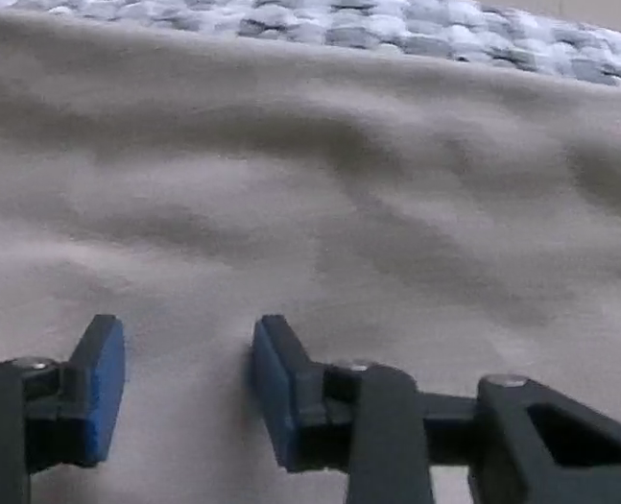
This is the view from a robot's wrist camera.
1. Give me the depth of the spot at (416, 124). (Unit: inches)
The camera is 7.8 inches from the spot at (416, 124).
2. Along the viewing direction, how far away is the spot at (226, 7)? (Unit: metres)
It's roughly 0.287 metres from the lens.
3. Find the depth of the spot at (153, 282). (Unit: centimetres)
It's 17.7 centimetres away.
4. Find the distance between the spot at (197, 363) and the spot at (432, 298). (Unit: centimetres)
approx 5.9 centimetres
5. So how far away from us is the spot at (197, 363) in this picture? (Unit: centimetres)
I'd estimate 16.6 centimetres.
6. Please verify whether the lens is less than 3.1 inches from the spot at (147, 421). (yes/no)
No
